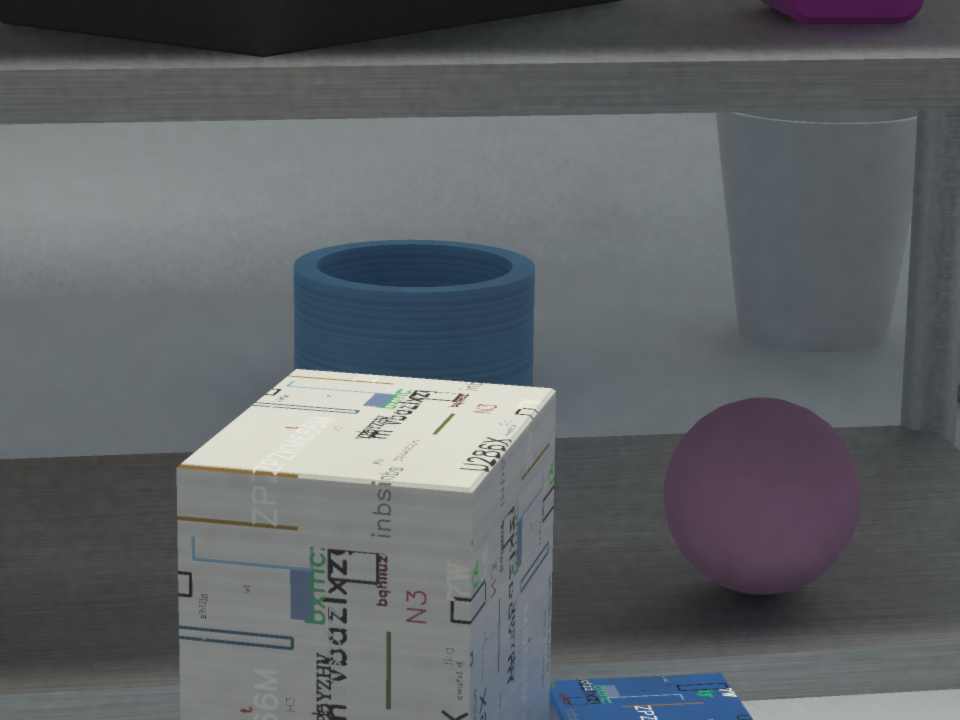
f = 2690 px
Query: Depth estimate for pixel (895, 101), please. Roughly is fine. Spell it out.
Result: Twenty-eight inches
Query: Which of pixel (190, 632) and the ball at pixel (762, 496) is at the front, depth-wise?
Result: Pixel (190, 632)
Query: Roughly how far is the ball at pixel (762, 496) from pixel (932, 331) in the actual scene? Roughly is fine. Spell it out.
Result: Eight inches
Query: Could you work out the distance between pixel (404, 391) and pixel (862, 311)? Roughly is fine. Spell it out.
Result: Twenty-one inches
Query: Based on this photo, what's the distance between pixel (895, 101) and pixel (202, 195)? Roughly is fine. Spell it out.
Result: Thirty inches
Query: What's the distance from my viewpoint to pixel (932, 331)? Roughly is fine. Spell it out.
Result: Thirty-seven inches
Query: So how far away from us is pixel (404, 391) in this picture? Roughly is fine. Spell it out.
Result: Twenty-four inches
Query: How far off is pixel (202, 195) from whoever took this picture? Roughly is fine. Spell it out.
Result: Fifty-six inches
